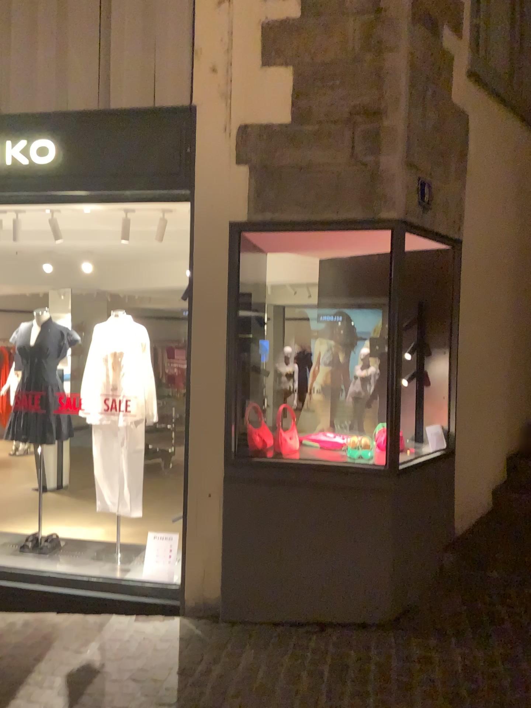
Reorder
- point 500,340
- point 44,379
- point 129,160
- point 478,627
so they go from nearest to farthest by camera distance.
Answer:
point 478,627
point 129,160
point 44,379
point 500,340

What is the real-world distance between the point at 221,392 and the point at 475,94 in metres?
2.79

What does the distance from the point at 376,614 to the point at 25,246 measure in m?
3.42

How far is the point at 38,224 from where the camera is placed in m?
4.08

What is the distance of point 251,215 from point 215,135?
55cm

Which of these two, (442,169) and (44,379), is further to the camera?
(44,379)

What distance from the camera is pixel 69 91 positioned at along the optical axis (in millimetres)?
4051

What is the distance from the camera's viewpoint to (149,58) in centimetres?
397

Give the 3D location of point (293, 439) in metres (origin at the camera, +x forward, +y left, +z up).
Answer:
(3.73, -0.18, -0.59)

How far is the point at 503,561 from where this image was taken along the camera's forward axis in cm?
379

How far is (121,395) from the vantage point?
4.12 m

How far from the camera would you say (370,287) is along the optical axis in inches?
177

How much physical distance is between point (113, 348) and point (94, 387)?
30 cm

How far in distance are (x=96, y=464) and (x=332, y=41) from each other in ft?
10.3

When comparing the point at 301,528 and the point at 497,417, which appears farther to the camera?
the point at 497,417

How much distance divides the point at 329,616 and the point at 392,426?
1138 mm

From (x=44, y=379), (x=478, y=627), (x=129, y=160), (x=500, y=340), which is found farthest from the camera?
(x=500, y=340)

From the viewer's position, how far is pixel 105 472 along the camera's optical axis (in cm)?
421

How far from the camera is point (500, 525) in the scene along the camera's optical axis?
424cm

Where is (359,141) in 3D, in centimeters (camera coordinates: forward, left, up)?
(336, -54, 117)

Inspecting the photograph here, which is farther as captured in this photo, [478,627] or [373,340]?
[373,340]

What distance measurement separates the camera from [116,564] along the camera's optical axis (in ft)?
13.0

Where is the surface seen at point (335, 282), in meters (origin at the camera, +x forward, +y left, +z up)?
(4.81, -0.57, 0.52)
